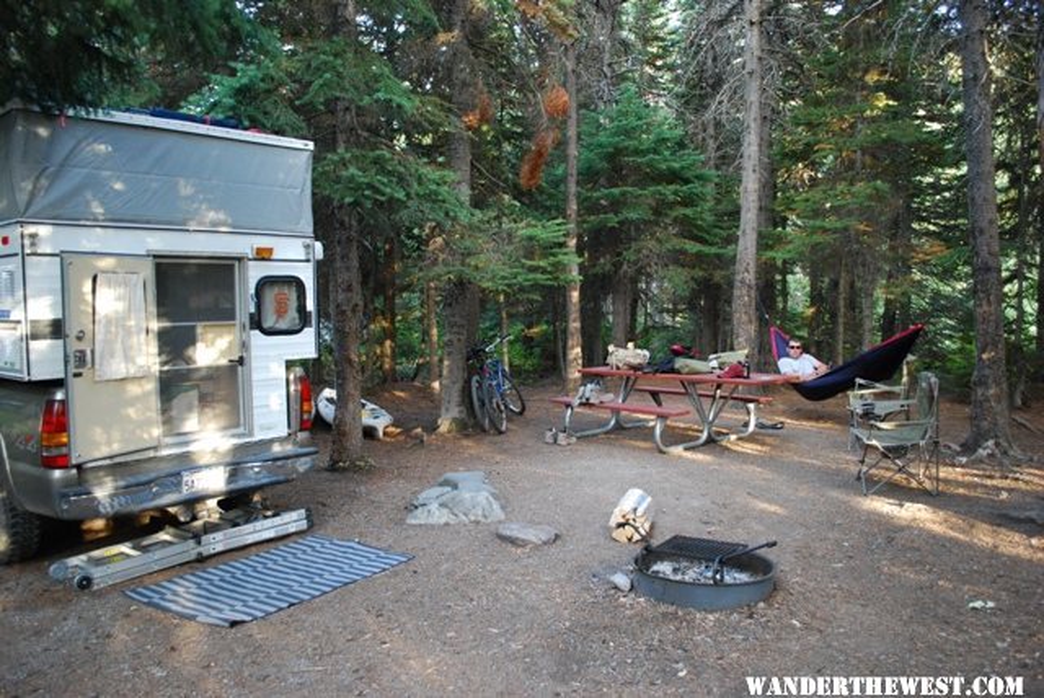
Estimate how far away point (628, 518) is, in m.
5.223
